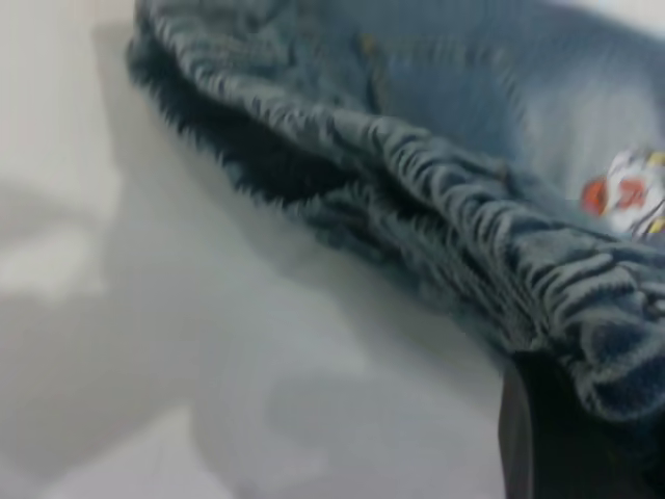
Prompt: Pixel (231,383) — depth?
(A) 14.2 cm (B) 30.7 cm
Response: (B)

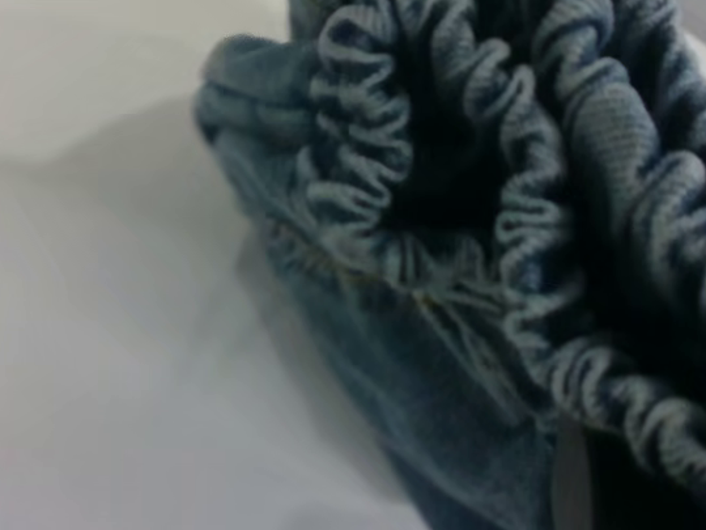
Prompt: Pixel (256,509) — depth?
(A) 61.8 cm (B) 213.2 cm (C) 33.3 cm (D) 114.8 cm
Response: (C)

